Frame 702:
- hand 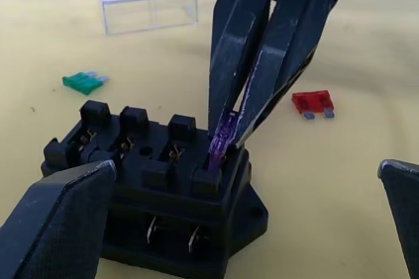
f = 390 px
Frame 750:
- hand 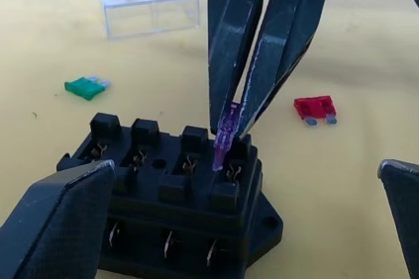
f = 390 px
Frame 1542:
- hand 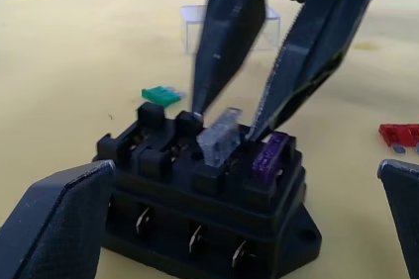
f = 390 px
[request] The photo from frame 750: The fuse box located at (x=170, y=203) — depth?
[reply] 12.2 centimeters.
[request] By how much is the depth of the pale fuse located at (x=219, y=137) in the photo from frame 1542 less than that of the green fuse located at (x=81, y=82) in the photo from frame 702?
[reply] 10.4 centimeters.
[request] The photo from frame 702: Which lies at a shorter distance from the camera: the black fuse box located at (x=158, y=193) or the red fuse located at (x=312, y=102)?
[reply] The black fuse box.
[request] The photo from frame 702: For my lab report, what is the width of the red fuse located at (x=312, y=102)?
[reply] 2.1 centimeters.
